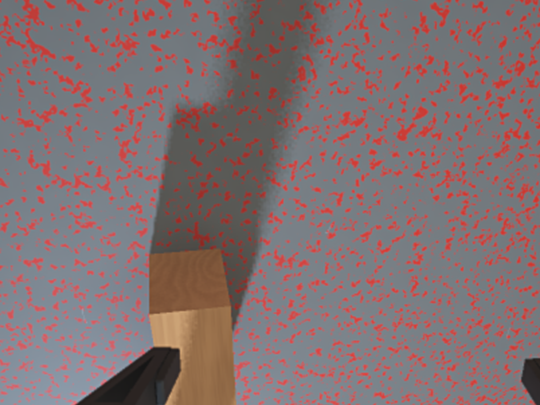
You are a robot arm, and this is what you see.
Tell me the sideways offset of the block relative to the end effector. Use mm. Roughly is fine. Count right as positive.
-89

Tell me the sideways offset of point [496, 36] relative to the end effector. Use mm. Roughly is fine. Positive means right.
106

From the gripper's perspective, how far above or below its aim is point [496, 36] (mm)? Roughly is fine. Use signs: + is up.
87

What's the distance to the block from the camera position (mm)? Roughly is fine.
361

